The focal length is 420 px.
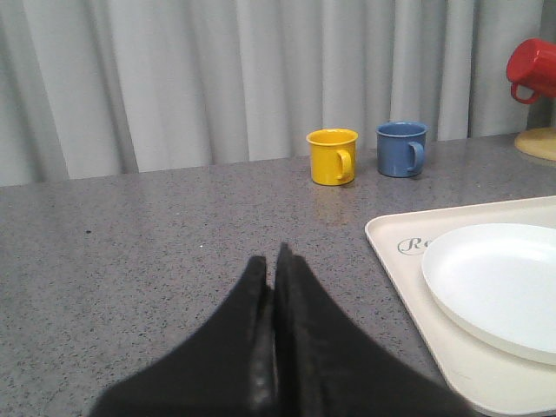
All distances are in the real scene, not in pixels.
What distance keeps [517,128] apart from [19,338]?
0.830 m

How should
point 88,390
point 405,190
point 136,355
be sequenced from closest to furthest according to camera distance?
point 88,390 → point 136,355 → point 405,190

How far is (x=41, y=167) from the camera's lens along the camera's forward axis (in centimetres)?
76.1

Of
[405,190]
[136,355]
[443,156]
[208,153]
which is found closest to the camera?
[136,355]

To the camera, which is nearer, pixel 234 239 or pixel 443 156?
pixel 234 239

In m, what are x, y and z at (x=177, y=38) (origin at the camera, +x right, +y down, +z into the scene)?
(-0.160, -0.238, 0.678)

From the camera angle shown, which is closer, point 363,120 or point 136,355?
point 136,355

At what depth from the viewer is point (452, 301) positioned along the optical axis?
0.374 metres

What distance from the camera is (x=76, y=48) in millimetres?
668

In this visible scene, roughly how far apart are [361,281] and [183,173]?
0.424 metres

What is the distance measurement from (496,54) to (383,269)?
0.530m

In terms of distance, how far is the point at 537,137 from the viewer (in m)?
0.739

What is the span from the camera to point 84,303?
16.55 inches

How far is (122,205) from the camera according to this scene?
2.077ft

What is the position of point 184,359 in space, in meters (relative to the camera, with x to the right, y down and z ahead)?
(-0.015, 0.027, 0.068)

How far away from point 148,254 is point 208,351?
0.450 meters

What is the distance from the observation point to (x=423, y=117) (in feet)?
2.570

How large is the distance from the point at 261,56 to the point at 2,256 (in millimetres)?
465

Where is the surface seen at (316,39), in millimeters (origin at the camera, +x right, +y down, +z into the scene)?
(63, -250, 714)

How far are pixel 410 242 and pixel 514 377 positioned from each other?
0.612 feet

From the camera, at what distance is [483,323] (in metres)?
0.348

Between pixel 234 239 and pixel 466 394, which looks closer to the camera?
pixel 466 394

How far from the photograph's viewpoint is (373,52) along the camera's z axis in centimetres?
73.9
